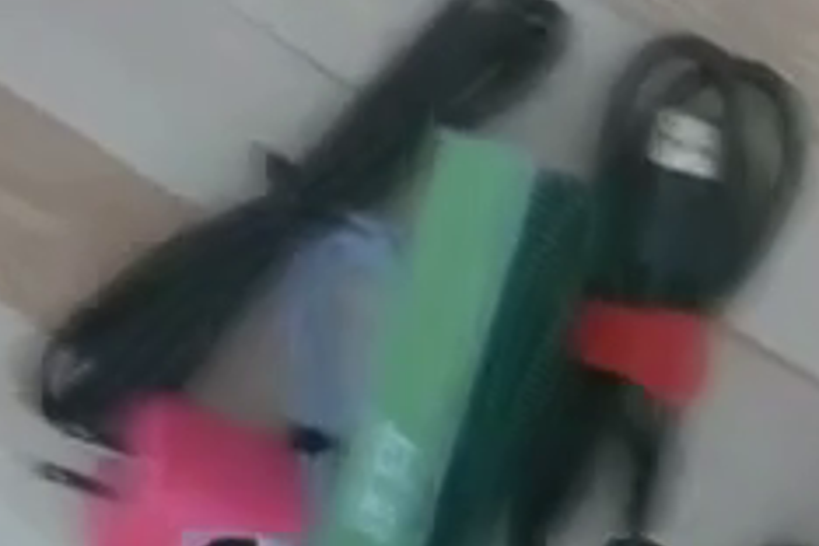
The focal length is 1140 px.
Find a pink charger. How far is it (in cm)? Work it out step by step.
Pixel: (201, 491)
Edges: (90, 505), (291, 447)
Span in pixels = sqrt((291 - 90)**2 + (505 - 447)**2) = 209 px
Physical span ~ 4.7 cm
Depth = focal length * physical span / span in pixels = 1140 * 4.7 / 209 = 25.6 cm
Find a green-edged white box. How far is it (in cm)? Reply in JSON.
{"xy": [407, 505], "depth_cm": 19.3}
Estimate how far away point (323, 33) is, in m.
0.26
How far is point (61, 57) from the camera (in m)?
0.27
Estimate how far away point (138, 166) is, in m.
0.27
